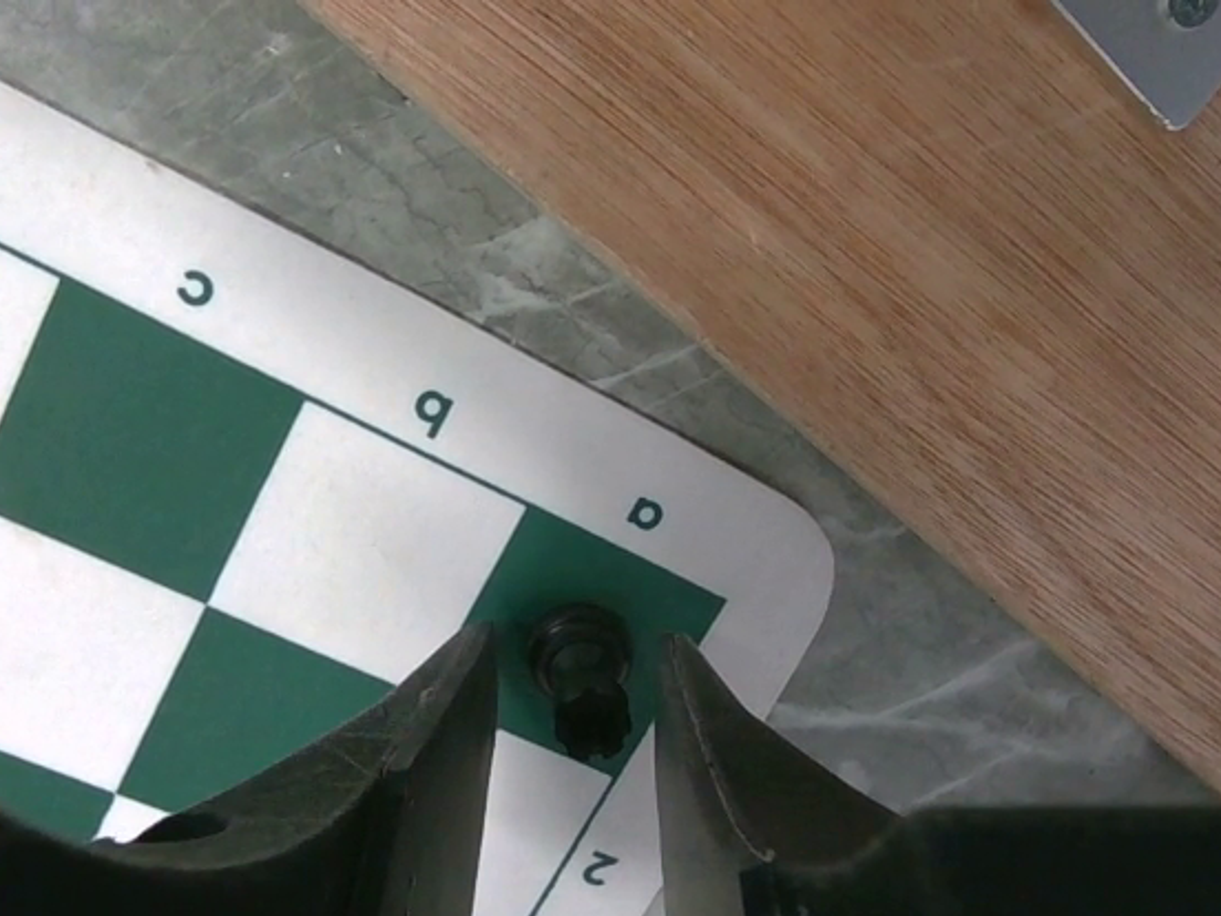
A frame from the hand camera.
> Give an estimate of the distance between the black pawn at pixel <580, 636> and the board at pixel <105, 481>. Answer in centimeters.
7.6 centimeters
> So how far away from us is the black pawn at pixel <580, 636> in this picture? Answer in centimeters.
15.4 centimeters
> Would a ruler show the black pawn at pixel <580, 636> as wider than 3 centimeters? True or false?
false
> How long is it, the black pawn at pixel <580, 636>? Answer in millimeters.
24 millimeters
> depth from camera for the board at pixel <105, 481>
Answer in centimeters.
14.2 centimeters
